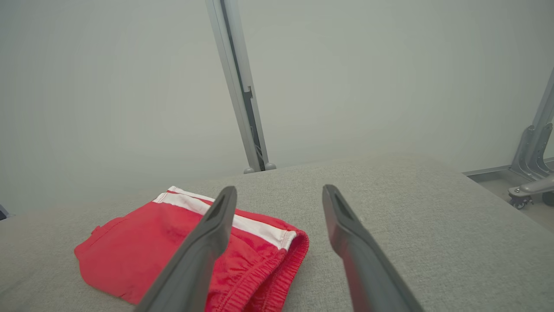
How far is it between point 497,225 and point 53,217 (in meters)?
0.740

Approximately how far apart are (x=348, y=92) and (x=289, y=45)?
0.220 metres

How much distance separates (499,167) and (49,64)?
4.986 ft

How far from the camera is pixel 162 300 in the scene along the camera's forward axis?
0.054 m

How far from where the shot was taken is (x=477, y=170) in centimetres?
77.6

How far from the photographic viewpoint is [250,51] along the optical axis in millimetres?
586

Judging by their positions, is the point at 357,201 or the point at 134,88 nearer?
the point at 357,201

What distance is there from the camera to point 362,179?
35.7 cm

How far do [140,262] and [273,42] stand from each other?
590mm

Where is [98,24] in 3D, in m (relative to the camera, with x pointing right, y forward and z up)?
(-0.463, 0.527, 0.388)

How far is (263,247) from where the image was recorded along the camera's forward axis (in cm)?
20.1

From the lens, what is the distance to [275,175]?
416 millimetres

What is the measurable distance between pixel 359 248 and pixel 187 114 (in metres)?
0.684

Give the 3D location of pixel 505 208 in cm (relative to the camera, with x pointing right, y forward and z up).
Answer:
(29.4, 25.8, -4.4)

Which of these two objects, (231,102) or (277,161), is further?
(277,161)

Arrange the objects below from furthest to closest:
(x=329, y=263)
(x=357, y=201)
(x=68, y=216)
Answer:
(x=68, y=216), (x=357, y=201), (x=329, y=263)

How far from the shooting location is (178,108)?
2.096 feet

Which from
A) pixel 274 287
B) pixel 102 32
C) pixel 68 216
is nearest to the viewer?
pixel 274 287

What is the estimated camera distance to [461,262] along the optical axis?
0.203 metres

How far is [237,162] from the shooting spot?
732 mm

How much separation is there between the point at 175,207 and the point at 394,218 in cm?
30.6

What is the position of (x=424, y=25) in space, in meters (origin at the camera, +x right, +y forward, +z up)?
(0.405, 0.558, 0.405)

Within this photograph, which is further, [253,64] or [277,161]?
[277,161]
